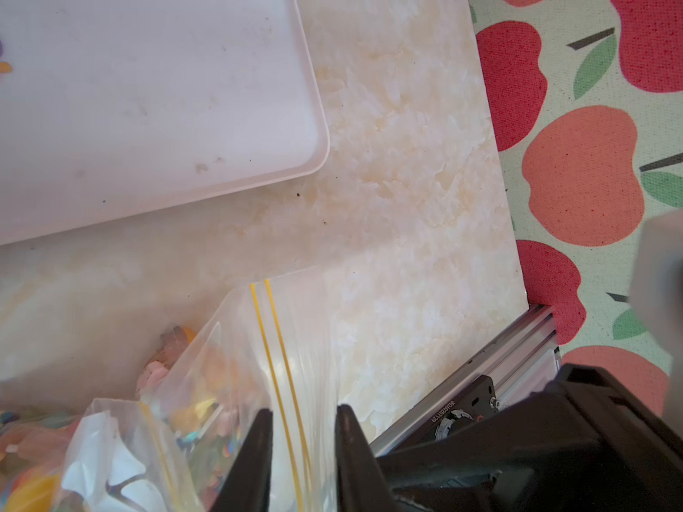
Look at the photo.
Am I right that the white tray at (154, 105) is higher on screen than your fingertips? Yes
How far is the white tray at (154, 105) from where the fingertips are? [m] About 0.229 meters
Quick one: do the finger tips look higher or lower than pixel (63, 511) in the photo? Higher
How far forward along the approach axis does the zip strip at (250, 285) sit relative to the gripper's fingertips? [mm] About 155 millimeters
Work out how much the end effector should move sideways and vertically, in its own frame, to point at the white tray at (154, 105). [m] Left by 0.109 meters, then up by 0.083 meters
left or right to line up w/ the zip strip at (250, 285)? Left
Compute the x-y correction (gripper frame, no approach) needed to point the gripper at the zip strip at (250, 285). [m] Left by 0.042 meters, then down by 0.049 meters
